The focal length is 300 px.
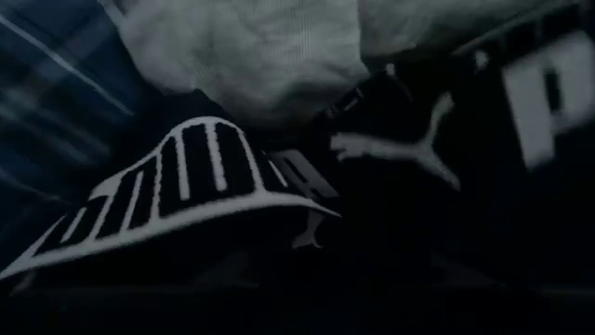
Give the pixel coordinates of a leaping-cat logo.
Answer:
(390,149)

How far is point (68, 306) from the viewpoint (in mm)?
35

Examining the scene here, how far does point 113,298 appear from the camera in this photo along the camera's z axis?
0.116ft

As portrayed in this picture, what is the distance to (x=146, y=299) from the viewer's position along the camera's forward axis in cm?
3.5

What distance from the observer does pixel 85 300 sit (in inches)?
1.39

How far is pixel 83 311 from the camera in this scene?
0.035 metres

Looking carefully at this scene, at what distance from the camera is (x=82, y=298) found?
36mm
